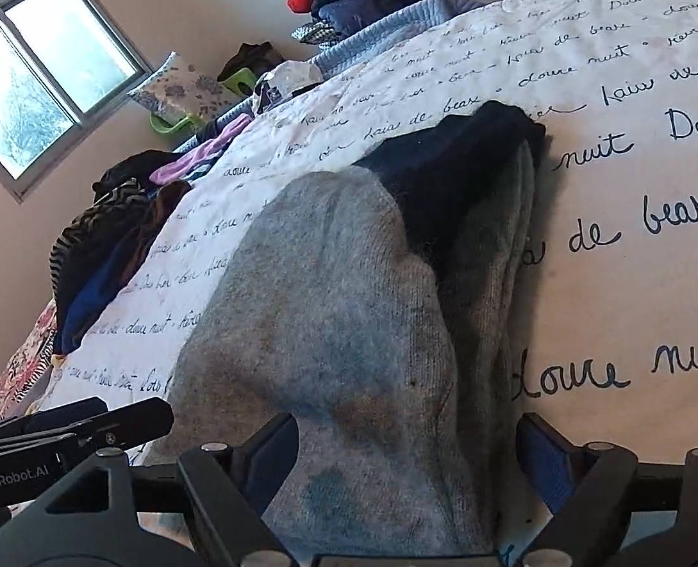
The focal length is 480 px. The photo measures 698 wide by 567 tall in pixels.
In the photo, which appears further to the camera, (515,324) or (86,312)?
(86,312)

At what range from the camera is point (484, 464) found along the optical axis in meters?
0.13

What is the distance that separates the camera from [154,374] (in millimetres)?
383

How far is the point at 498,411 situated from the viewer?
15.5 cm

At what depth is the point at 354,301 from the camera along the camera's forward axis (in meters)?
0.16

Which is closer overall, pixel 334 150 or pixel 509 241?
pixel 509 241

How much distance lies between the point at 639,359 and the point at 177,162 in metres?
1.26

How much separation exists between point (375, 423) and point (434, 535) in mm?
39

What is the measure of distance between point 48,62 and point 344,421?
9.124 ft

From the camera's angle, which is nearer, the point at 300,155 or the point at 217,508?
the point at 217,508

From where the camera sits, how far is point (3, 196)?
1.79 meters

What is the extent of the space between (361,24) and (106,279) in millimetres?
1425

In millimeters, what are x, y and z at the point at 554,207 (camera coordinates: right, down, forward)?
(99, -38, 218)

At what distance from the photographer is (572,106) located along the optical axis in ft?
0.90

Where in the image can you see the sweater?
[336,290]

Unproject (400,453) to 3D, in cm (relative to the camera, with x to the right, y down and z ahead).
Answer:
(1.4, 4.7, 12.7)

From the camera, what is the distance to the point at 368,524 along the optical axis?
126mm

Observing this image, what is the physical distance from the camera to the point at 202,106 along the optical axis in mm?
2308
